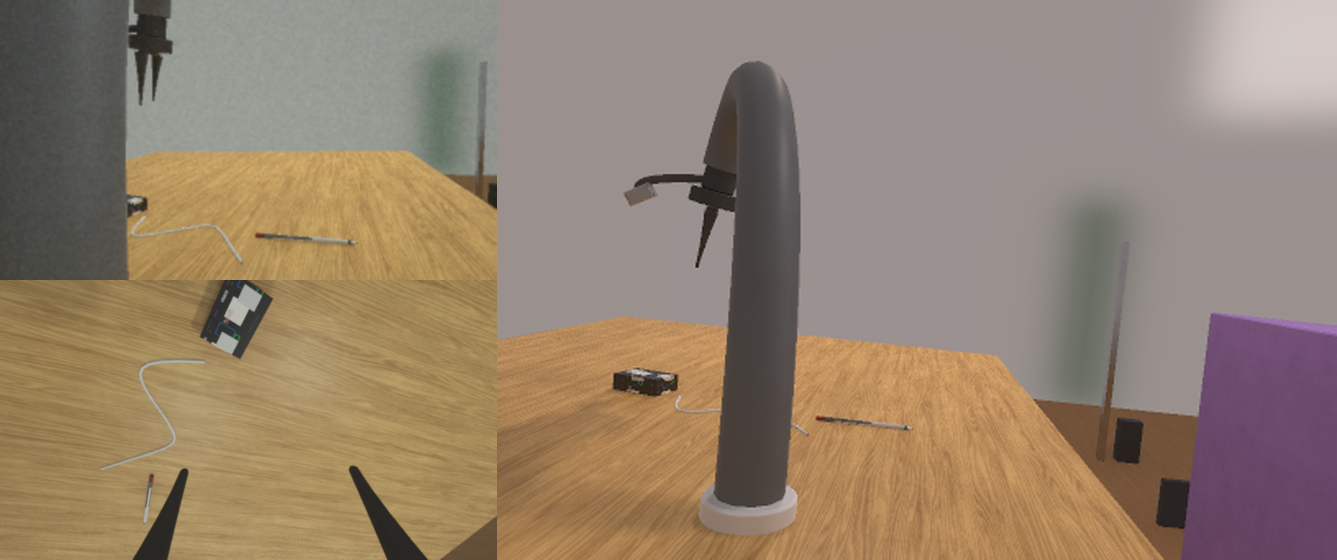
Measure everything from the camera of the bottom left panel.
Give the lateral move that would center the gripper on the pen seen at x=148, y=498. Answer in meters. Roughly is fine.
left by 0.21 m
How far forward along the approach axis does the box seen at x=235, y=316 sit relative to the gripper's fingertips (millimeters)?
approx. 195 mm
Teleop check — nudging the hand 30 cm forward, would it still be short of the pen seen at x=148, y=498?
no
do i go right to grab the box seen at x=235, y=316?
no
